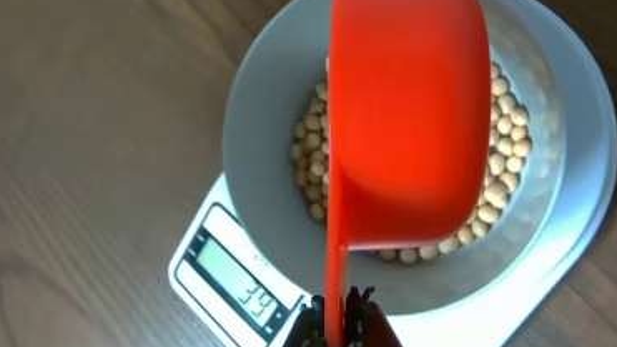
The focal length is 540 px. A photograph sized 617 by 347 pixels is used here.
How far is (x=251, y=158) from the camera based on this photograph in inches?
8.37

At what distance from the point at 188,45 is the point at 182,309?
0.154 meters

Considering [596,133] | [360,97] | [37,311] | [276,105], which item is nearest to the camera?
[360,97]

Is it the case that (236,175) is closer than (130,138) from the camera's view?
Yes

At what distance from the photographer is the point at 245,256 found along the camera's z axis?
10.84 inches

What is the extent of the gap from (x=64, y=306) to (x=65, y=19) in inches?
7.47

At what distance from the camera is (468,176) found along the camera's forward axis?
9.2 centimetres

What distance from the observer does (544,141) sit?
0.571 feet

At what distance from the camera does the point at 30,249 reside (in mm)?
372

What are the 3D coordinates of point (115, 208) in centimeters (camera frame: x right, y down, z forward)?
(-12.0, 2.1, 34.0)

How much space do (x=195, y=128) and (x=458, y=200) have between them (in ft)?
0.792

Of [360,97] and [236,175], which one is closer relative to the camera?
[360,97]

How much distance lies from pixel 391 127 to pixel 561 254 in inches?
5.56

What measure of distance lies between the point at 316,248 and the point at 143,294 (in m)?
0.161

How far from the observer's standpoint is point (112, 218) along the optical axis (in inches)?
13.41

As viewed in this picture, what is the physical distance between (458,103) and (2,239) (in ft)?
1.257

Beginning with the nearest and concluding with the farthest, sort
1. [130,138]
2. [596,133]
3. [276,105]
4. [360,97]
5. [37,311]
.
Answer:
[360,97], [596,133], [276,105], [130,138], [37,311]

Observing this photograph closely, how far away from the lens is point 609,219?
0.224m

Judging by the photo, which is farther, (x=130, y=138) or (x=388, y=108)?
(x=130, y=138)

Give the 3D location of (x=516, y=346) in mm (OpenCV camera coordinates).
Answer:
(93, 77, 241)

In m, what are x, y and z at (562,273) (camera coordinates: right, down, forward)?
(0.101, 0.040, 0.212)

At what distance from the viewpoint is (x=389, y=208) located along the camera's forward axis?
92 millimetres

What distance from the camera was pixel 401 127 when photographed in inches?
3.52
